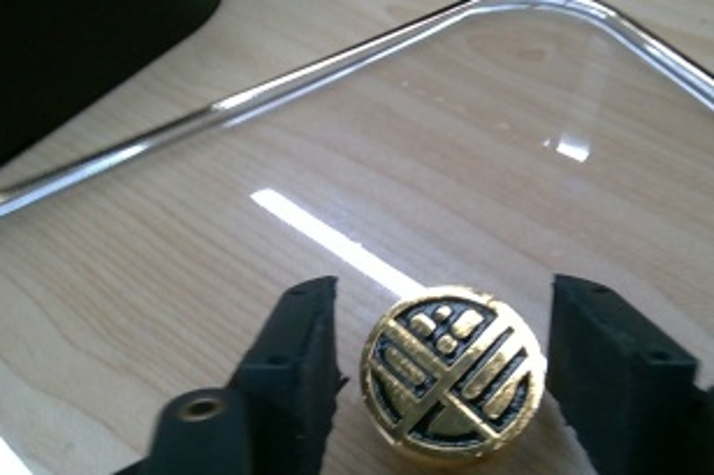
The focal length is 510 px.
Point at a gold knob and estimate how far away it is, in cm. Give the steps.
Pixel: (453, 364)
Endpoints: (362, 375), (543, 375)
Size in the image = 543 - 362 = 181 px
Actual size: about 3.2 cm
Depth = focal length * actual size / size in the image = 510 * 3.2 / 181 = 9.0 cm
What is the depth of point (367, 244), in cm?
14.1
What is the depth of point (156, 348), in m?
0.129
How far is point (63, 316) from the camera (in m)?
0.136
